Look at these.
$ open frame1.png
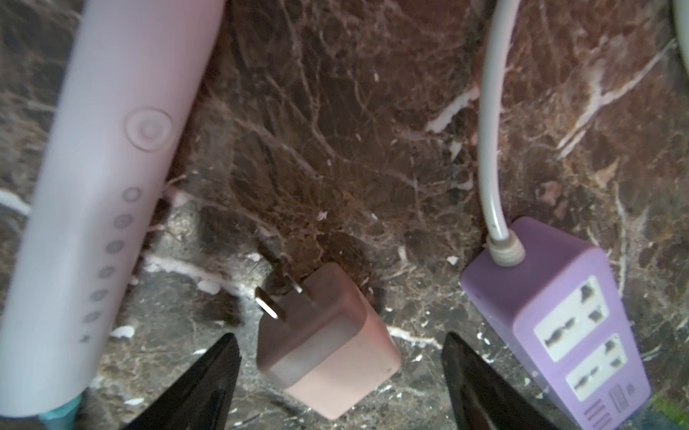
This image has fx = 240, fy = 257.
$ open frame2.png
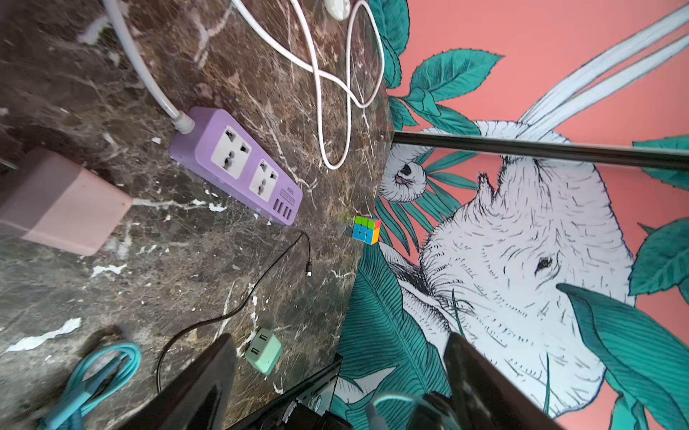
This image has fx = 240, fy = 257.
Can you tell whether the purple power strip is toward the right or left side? left
